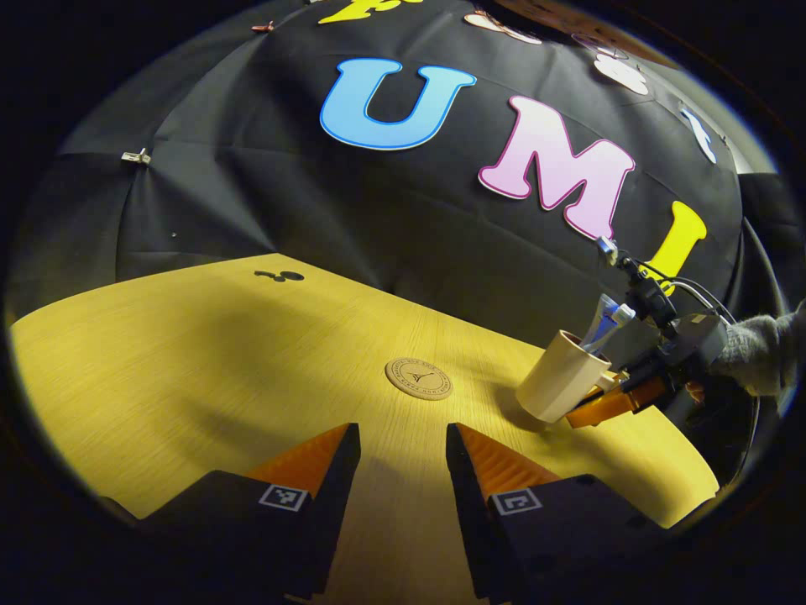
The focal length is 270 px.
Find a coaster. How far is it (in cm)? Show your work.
Pixel: (419, 377)
Edge pixels: (385, 366), (451, 391)
Size in pixels = √((451 - 385)² + (391 - 366)²) = 71 px
True size ≈ 9.2 cm
Depth = focal length × true size / size in pixels = 270 × 9.2 / 71 = 35.0 cm
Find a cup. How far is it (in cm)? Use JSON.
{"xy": [558, 388], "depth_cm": 26.4}
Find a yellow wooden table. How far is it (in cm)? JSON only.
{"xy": [191, 369], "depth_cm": 18.9}
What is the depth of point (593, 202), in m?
0.472
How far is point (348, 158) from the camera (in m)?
0.502
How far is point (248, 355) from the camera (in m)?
0.252
